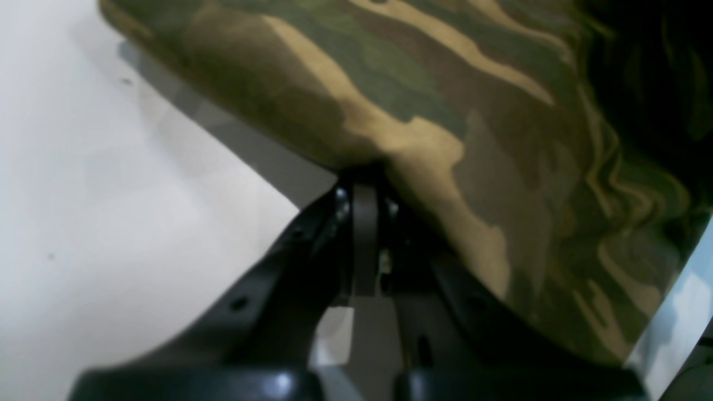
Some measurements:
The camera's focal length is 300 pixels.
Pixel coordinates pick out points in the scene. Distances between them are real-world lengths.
the spot at pixel (210, 132) → the spot at pixel (173, 382) length:
9.5 centimetres
range the spot at pixel (268, 150) to the spot at pixel (212, 244):
4.1 centimetres
the spot at pixel (105, 244) z distance from camera:
10.5 centimetres
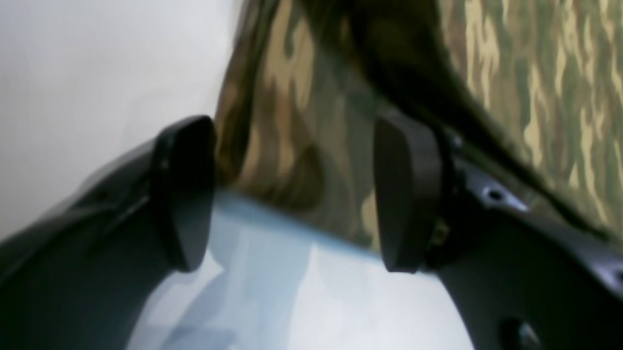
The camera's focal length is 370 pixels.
the spot at pixel (222, 71) → the spot at pixel (60, 79) length:
4.8 centimetres
range the spot at pixel (225, 238) to the spot at pixel (132, 3):
8.2 centimetres
the spot at pixel (222, 71) z distance from camera:
12.6 centimetres
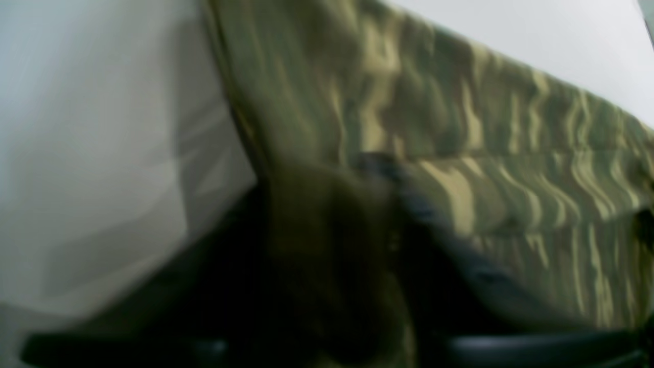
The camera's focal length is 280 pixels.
the spot at pixel (161, 237) → the spot at pixel (43, 133) length:
4.3 centimetres
range the spot at pixel (104, 249) to the spot at pixel (32, 52):
6.0 centimetres
the spot at pixel (107, 278) z distance from camera:
7.9 centimetres
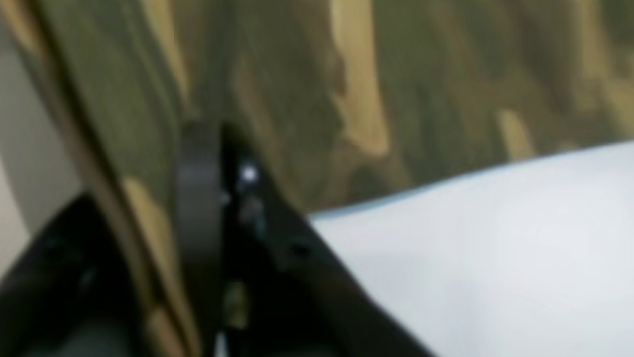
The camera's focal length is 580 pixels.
the spot at pixel (330, 84) → the spot at pixel (496, 313) length:
7.5 centimetres
range the spot at pixel (193, 350) to the spot at pixel (21, 101):
6.5 centimetres
the spot at pixel (330, 84) z distance from camera:
13.8 centimetres
